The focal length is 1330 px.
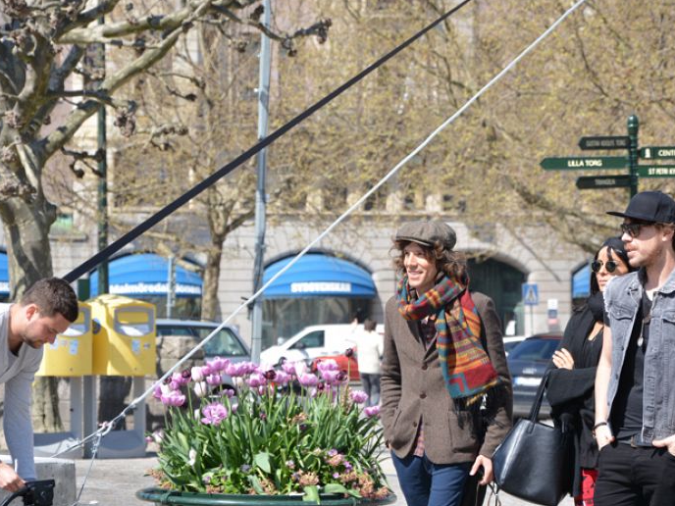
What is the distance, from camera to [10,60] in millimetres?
13448

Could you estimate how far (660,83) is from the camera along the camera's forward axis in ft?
64.5

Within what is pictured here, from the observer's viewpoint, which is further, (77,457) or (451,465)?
(77,457)

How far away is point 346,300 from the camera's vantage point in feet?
129

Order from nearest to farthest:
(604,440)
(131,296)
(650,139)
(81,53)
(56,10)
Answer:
(604,440), (56,10), (81,53), (650,139), (131,296)

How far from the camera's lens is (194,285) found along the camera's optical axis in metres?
35.9

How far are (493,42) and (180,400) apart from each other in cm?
1725

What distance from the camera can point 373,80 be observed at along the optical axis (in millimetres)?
24524

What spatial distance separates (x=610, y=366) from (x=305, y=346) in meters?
22.3

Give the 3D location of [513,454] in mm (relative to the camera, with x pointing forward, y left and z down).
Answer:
(5128, -681, 780)

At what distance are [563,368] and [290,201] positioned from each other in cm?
2211

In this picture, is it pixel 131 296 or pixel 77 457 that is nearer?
pixel 77 457

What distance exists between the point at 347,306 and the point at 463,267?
33961 mm

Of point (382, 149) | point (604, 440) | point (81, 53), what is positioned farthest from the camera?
point (382, 149)

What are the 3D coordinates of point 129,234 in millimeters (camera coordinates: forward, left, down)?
(4866, 760, -66)

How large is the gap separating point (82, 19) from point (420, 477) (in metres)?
7.85

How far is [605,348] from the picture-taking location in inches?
185

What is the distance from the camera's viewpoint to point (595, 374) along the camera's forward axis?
5383mm

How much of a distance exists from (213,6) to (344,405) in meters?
6.38

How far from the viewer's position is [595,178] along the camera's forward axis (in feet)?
45.3

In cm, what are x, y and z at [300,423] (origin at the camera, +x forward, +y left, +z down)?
(561, 16, 72)

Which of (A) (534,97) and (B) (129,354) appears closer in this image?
(B) (129,354)

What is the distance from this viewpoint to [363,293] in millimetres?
37934
